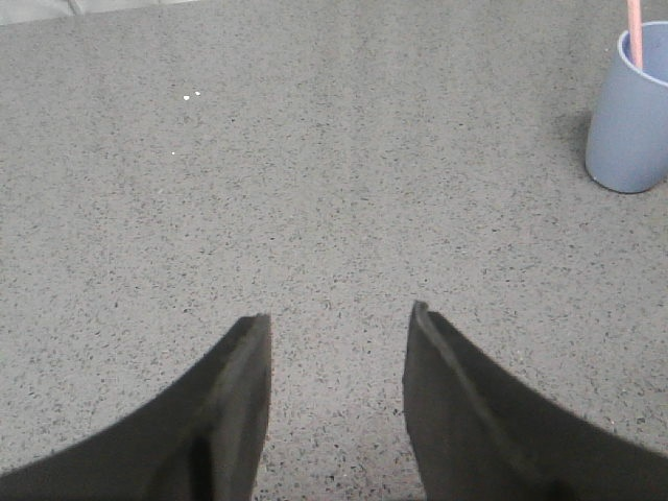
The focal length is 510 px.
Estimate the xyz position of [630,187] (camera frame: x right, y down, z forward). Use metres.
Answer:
(0.222, -0.030, 0.388)

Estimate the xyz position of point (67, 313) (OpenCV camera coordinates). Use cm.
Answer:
(-18.0, 5.8, 34.8)

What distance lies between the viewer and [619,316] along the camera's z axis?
0.332m

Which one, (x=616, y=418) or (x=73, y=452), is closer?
(x=73, y=452)

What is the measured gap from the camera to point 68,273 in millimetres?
368

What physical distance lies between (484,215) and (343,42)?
26.1 cm

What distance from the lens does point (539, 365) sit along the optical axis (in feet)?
1.027

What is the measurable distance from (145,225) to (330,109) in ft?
0.636

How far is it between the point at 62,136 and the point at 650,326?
487mm

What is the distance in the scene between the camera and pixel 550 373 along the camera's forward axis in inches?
12.21

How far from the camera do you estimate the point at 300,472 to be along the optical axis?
28.2 cm

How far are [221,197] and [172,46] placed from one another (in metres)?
0.231

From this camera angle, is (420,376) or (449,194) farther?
(449,194)

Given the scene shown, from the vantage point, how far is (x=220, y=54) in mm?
532

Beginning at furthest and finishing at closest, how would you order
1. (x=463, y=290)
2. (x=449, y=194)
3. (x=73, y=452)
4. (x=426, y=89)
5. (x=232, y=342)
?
(x=426, y=89)
(x=449, y=194)
(x=463, y=290)
(x=232, y=342)
(x=73, y=452)

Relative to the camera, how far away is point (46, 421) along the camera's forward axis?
0.303m

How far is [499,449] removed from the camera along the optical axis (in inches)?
2.74

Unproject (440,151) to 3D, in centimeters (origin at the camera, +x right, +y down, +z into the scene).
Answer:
(8.9, -6.4, 43.2)

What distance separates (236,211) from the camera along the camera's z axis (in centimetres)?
39.9

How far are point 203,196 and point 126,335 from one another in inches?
4.89

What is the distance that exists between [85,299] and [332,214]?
0.184 metres

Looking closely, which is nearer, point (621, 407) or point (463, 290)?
point (621, 407)

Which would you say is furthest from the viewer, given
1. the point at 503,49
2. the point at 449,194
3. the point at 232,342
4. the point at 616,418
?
the point at 503,49
